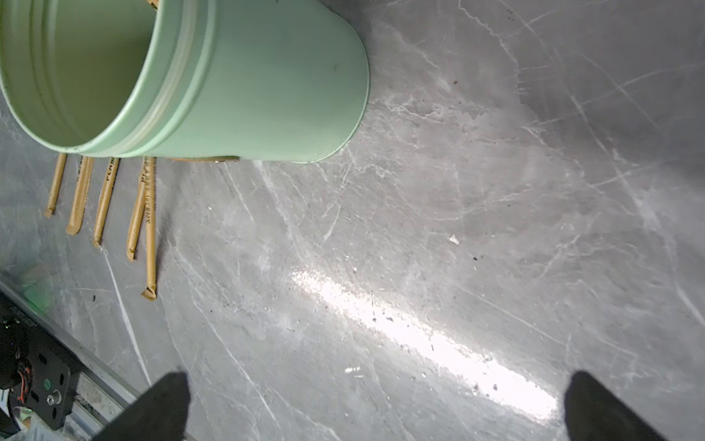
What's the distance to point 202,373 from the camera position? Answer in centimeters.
Around 34 cm

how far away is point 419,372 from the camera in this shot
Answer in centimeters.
Around 26 cm

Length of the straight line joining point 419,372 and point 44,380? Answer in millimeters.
Around 394 mm

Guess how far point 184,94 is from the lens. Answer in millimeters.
Around 130 mm

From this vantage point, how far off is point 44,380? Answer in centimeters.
Around 42 cm

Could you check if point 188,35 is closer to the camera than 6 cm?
No

